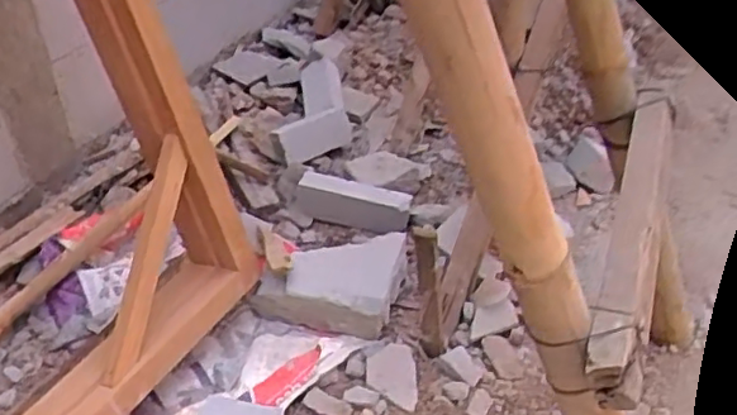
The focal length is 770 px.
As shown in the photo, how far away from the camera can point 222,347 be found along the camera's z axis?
4.136ft

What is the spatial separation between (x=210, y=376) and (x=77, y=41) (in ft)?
2.24

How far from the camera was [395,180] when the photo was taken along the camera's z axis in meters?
1.51

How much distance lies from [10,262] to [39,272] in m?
0.06

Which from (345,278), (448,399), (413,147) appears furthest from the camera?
(413,147)

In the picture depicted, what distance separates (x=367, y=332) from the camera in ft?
4.07

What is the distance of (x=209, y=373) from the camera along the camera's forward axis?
1202 mm

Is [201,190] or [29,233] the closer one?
[201,190]

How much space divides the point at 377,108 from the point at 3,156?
78.0cm

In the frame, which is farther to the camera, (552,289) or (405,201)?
(405,201)

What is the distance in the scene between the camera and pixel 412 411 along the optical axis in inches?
44.68

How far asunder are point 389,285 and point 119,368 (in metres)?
0.43

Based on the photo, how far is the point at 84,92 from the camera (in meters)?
1.53

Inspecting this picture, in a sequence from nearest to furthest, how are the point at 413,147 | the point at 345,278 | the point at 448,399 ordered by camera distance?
the point at 448,399, the point at 345,278, the point at 413,147

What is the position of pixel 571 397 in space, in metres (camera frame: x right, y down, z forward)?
(0.195, 0.183, 0.737)

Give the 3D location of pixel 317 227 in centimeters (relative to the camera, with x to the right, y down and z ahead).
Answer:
(-9.9, 3.8, 148.2)

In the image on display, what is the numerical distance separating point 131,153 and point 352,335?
0.65 meters

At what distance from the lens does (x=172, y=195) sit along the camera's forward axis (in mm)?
1162

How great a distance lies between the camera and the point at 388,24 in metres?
2.10

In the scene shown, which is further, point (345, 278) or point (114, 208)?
point (114, 208)

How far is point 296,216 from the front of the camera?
1.48 metres

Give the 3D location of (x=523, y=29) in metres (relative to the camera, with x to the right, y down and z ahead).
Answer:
(0.262, -0.300, 1.294)

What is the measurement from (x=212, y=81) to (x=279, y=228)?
0.57 metres
